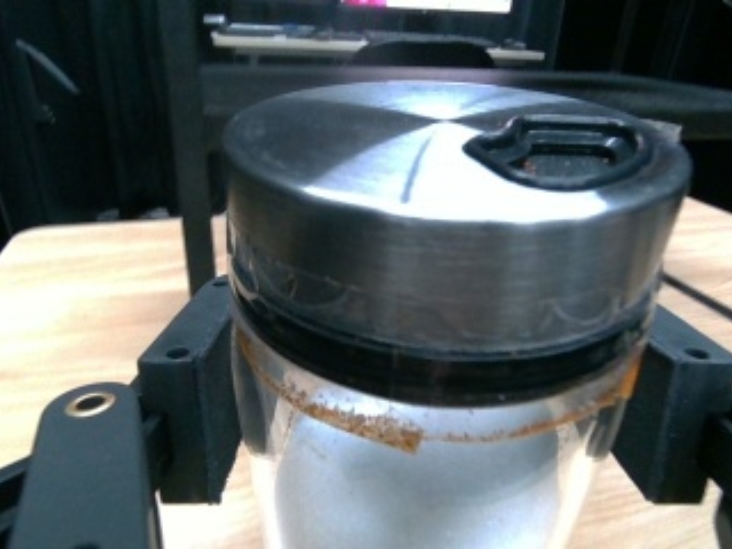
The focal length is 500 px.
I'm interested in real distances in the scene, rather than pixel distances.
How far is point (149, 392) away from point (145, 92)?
212.3 cm

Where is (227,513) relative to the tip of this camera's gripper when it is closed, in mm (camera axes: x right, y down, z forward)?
(-73, 104, 116)

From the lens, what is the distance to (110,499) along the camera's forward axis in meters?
0.051

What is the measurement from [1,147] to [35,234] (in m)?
0.862

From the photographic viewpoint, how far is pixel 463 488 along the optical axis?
0.202 feet

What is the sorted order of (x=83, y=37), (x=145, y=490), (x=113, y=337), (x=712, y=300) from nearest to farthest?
(x=145, y=490) < (x=113, y=337) < (x=712, y=300) < (x=83, y=37)

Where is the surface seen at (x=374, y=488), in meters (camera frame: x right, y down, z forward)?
(0.001, 0.027, 0.063)

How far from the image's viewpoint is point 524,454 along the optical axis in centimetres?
6.1

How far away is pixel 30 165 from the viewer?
1191 mm

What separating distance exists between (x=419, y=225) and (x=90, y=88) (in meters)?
2.189

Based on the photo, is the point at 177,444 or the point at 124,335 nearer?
the point at 177,444

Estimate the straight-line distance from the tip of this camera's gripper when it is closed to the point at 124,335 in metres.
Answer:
0.299

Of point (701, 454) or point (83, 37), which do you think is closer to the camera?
point (701, 454)

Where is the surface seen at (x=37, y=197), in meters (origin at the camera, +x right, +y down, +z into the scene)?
(-0.819, -0.191, 1.224)

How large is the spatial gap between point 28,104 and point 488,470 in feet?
4.739

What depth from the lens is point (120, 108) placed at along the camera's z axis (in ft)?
6.236

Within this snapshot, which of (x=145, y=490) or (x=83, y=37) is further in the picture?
(x=83, y=37)

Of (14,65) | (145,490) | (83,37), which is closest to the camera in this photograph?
(145,490)

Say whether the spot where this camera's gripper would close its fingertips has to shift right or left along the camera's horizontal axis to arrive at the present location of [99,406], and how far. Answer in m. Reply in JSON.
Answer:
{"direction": "left", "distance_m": 0.045}

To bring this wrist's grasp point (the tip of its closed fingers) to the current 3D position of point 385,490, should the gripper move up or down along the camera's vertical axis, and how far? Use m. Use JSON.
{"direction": "down", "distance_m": 0.020}

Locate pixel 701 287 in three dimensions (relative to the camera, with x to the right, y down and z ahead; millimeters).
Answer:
(321, 12, 475)

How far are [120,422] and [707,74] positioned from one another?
5.396ft

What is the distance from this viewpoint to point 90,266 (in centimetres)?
43.8

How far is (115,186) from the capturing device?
2.016m

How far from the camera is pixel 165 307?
0.385 m

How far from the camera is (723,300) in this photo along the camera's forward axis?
1.484ft

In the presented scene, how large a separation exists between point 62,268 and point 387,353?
46.0 cm
